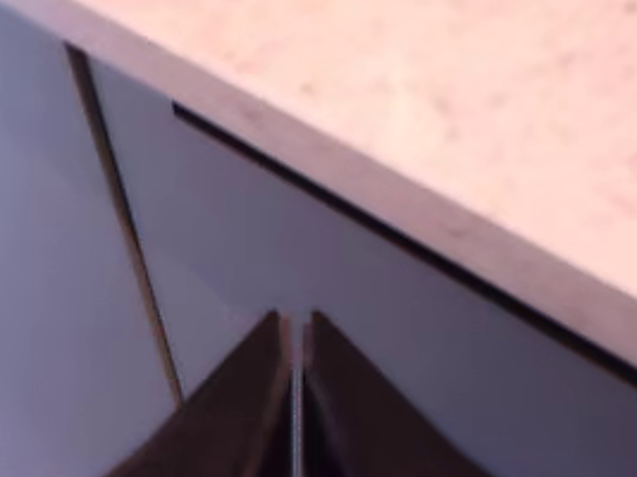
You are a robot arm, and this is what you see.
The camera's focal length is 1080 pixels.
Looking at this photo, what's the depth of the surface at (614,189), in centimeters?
Approximately 20.7 cm.
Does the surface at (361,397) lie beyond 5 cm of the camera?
Yes.
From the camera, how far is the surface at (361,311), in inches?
Approximately 10.6 in.
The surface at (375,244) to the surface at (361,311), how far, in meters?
Approximately 0.029 m.
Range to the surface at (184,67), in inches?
Approximately 9.9 in.
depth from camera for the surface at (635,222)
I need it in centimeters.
Approximately 20.1 cm.
